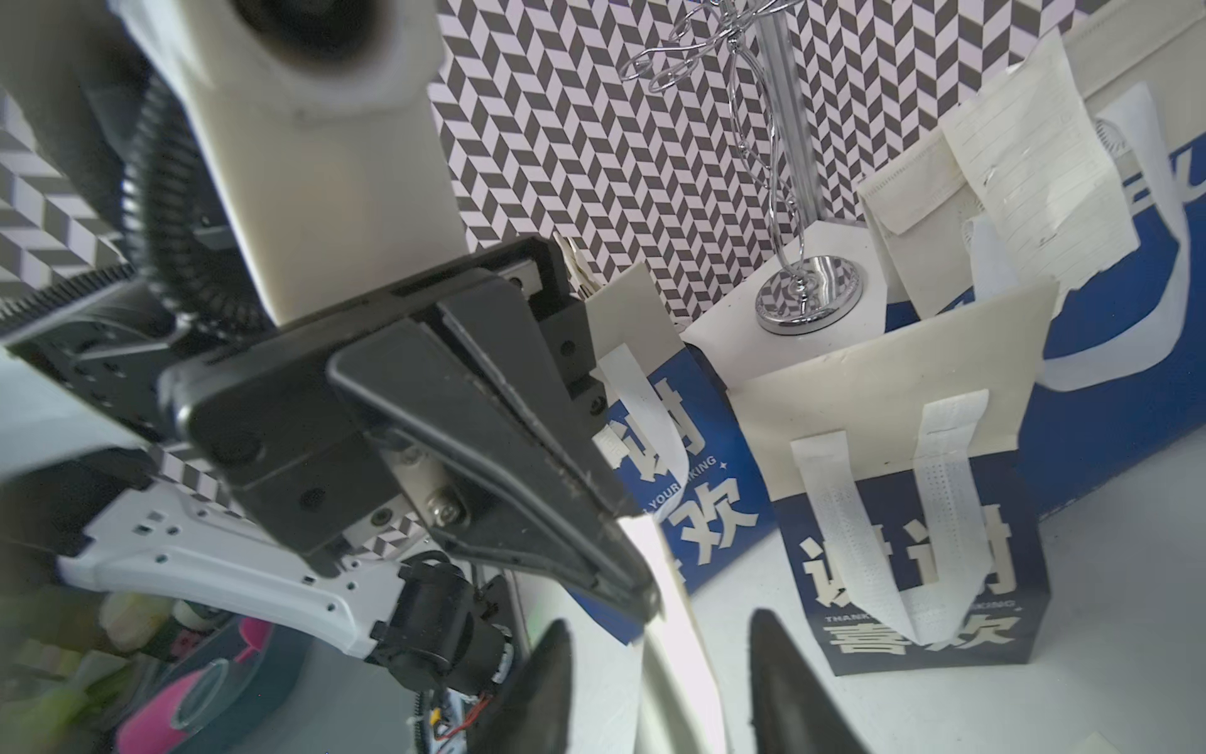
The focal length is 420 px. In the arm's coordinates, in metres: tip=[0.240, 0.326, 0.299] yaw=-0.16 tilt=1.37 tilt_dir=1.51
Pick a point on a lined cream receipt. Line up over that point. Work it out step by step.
Lined cream receipt: at (1036, 163)
Spot straight below the gripper: (648, 633)
Gap right in the picture ≈ 0.220 m
Gap up in the picture ≈ 0.220 m
Picture right, in the arm's axes = (cos(yaw), sin(yaw)) = (cos(-0.16), sin(-0.16)) = (0.987, -0.159)
Picture up, in the arm's axes = (-sin(yaw), cos(yaw)) = (0.159, 0.987)
Move = gap right × picture right + gap up × picture up = 0.220 × (0.987, -0.159) + 0.220 × (0.159, 0.987) = (0.252, 0.182) m
New position = tip + move = (0.240, 0.326) + (0.252, 0.182) = (0.492, 0.508) m
Length of the move = √(0.252² + 0.182²) = 0.311 m
Lined up before the move (within 0.02 m)? 0.311 ≥ 0.02, so no
